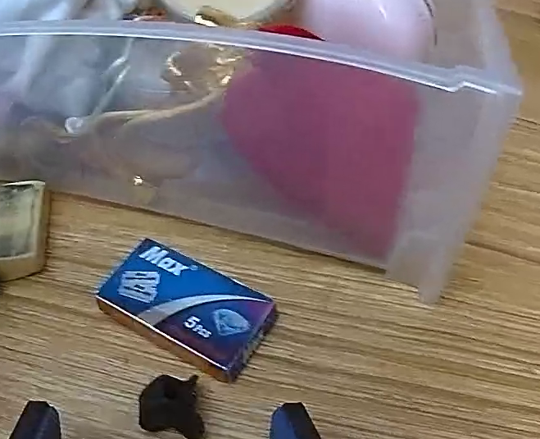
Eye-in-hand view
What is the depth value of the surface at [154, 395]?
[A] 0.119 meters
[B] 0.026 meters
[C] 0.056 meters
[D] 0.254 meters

[A]

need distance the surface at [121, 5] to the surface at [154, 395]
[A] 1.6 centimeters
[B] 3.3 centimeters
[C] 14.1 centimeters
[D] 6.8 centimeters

[C]

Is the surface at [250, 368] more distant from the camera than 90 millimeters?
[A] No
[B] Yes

[B]

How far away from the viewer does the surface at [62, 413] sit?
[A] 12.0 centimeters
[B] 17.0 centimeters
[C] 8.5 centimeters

[A]

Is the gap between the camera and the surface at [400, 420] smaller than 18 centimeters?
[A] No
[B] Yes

[B]

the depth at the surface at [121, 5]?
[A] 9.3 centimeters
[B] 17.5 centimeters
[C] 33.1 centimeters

[B]

